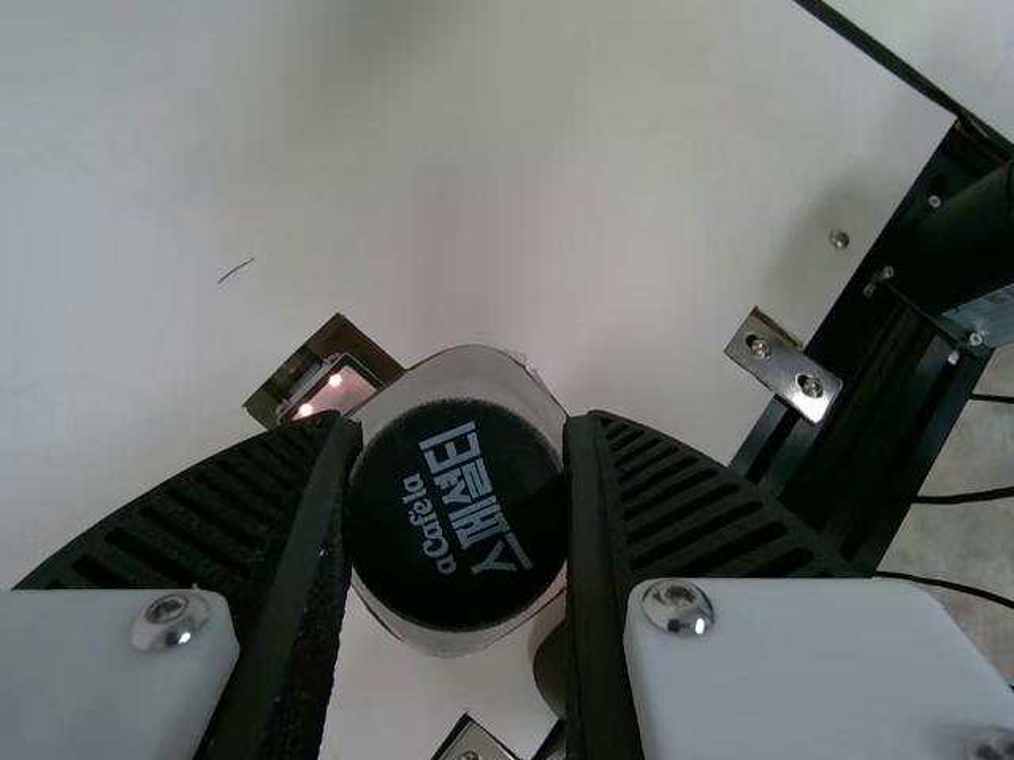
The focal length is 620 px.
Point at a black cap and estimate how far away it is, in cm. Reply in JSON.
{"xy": [455, 529], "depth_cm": 10.8}
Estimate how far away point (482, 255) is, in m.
0.357
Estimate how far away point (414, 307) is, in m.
0.344
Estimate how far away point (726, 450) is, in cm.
35.1
